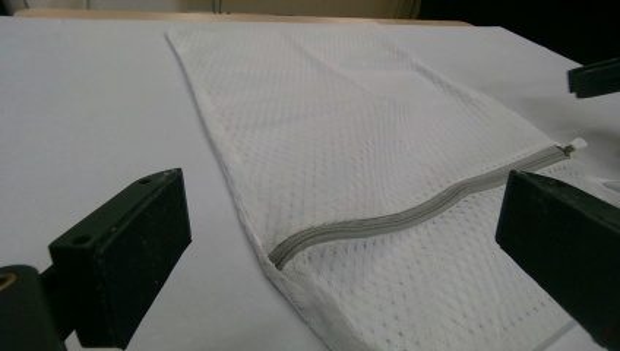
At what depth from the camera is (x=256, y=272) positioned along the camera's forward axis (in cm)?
16.9

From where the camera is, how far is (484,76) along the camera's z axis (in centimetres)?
42.6

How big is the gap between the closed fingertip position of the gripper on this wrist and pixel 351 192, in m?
0.11

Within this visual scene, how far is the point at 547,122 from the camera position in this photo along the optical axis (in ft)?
1.18

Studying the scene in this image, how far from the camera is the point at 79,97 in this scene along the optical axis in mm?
253

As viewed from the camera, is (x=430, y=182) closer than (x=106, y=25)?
Yes

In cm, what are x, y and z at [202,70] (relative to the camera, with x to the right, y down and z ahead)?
(-10.6, -10.3, 31.1)

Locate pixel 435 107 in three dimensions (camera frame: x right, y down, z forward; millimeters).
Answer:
(132, -72, 334)

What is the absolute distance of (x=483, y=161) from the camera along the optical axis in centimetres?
27.7

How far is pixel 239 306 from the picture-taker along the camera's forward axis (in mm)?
155

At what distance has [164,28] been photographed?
0.37m

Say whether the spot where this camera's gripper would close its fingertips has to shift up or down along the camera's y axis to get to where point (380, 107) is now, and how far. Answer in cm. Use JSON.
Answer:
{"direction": "up", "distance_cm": 7.5}

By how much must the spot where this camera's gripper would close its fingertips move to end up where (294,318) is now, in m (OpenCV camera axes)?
(-0.017, 0.062, 0.041)

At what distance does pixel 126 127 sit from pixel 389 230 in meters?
0.20

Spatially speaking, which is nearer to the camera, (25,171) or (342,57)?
(25,171)

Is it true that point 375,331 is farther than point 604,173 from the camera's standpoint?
No

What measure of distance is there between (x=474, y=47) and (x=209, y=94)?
0.45 m

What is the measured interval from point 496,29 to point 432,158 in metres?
0.51

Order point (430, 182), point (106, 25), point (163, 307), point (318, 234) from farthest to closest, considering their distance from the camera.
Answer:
point (106, 25) > point (430, 182) > point (318, 234) > point (163, 307)

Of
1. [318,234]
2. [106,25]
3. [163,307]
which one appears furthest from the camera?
[106,25]

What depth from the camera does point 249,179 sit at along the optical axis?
0.713ft

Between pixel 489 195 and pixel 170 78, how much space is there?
29.4 centimetres

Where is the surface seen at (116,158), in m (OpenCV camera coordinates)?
(-0.131, -0.012, 0.213)

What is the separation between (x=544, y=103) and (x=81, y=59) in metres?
0.52

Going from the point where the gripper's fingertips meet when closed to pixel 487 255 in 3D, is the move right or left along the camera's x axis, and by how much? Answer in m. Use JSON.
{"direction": "right", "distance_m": 0.104}

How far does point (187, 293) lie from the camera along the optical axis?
0.15 meters

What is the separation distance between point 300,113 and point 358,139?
0.191ft
